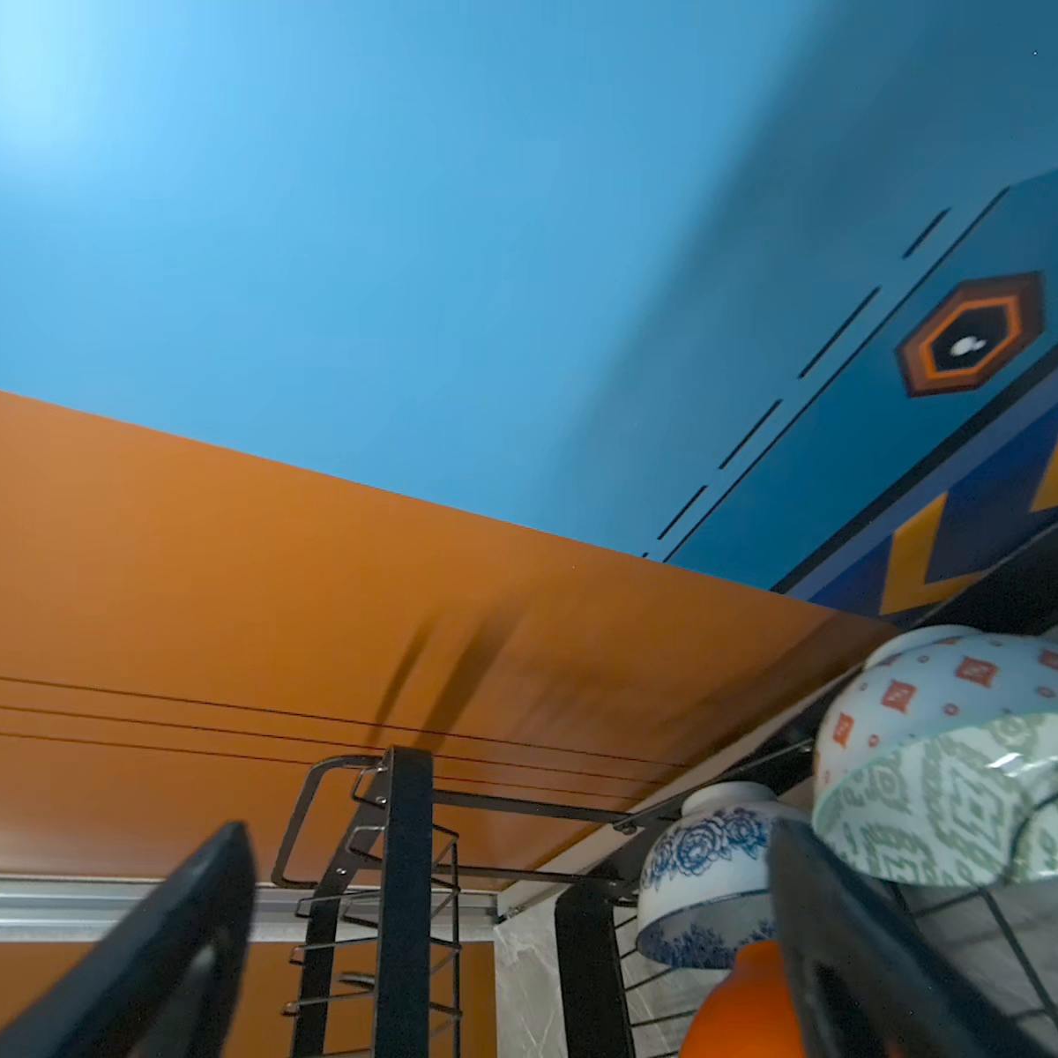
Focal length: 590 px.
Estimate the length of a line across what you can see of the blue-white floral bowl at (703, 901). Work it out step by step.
Real span ~ 9.3 cm
Edge pixels: (693, 967), (739, 783)
Span in pixels = sqrt((739 - 693)**2 + (967 - 783)**2) = 190 px
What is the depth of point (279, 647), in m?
0.317
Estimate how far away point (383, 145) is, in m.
0.152
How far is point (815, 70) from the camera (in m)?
0.146
